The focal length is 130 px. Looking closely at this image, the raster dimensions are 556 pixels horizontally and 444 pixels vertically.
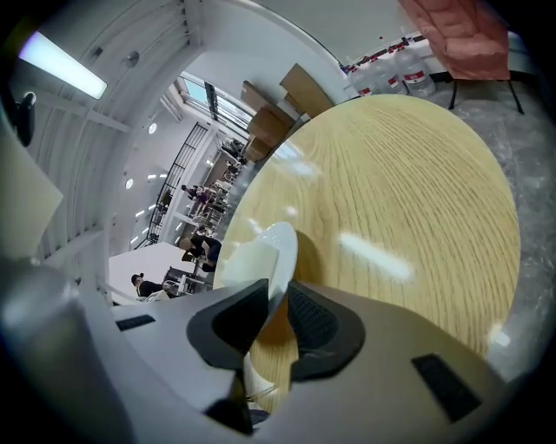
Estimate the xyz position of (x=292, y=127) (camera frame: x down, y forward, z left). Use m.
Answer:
(-1.713, 2.172, -0.263)

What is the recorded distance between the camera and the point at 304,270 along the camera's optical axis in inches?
4.86

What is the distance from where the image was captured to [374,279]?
0.071 meters

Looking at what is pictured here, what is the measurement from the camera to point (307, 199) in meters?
0.169

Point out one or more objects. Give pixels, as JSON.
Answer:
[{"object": "tabletop", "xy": [408, 200]}, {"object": "bottles", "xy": [408, 78]}]

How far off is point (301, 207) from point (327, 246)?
0.234 feet

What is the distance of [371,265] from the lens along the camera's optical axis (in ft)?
0.255

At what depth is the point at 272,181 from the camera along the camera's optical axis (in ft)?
1.003

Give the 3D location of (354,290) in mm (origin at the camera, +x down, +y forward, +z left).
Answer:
(51, 79, -53)

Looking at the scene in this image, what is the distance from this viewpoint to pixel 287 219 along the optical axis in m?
0.188

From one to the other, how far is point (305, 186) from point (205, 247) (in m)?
2.368

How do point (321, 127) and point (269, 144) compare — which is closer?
point (321, 127)

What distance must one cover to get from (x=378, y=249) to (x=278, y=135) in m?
2.676

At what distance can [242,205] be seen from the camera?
0.430 m

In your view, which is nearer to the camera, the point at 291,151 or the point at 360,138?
the point at 360,138

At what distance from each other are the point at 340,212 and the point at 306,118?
268.0 cm

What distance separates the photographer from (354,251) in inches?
3.63

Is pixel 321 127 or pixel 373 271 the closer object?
pixel 373 271
